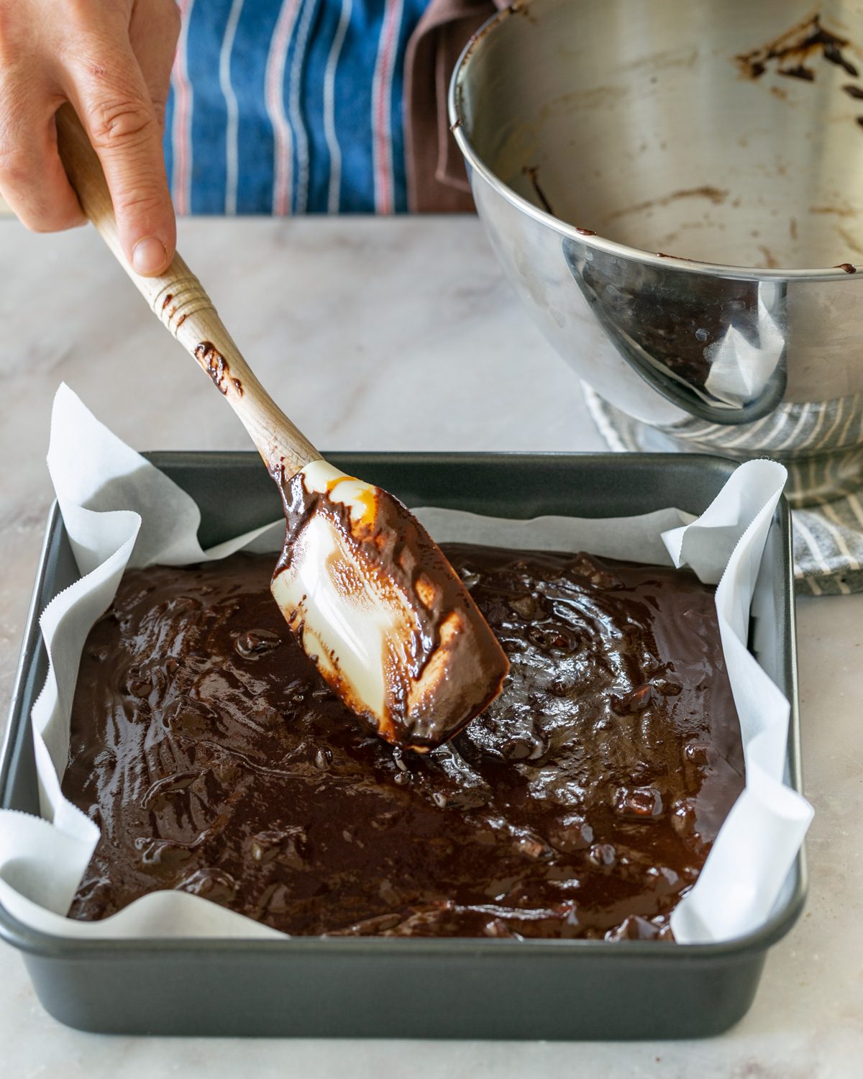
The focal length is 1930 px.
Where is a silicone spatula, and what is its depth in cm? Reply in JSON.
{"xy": [329, 532], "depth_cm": 59.8}
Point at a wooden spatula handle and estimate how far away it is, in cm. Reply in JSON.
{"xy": [187, 312], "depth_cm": 62.7}
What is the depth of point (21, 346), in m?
0.79
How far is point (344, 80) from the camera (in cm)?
83.1
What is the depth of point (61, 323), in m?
0.81
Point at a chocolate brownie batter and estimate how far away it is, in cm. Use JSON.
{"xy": [397, 820], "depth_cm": 56.7}
